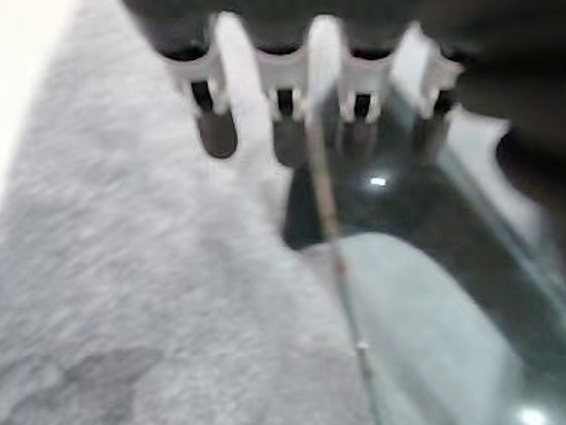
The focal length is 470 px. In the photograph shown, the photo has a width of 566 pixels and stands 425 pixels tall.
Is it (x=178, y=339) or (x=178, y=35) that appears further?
(x=178, y=339)

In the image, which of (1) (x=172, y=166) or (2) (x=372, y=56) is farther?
(1) (x=172, y=166)

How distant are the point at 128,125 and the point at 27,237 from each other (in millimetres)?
226

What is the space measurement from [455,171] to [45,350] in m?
0.548

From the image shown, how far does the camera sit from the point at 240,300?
719mm

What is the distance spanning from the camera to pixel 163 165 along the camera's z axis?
2.526 ft

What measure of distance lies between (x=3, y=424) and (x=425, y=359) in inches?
20.93

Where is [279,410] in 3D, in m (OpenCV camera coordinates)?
(-0.005, 0.292, 0.670)

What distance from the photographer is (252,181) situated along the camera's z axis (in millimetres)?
805

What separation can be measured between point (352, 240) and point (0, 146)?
581mm

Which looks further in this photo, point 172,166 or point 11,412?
point 172,166

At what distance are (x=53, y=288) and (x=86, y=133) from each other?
243 mm

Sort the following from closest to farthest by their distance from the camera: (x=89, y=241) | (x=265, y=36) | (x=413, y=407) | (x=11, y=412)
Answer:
(x=265, y=36) < (x=413, y=407) < (x=11, y=412) < (x=89, y=241)

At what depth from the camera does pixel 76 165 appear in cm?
72.9

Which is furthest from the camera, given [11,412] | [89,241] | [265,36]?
[89,241]

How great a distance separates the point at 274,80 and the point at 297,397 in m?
0.645

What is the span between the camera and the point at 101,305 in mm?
661

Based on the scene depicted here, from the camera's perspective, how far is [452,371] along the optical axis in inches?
12.49

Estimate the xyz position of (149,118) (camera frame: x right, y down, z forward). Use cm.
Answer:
(-21.0, -14.9, 79.4)

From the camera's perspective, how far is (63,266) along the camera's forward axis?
66.8 cm

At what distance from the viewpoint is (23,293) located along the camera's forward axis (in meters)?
0.641

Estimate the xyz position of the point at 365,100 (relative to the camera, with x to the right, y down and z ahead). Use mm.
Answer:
(22, -30, 127)

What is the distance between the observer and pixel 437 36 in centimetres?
6.8
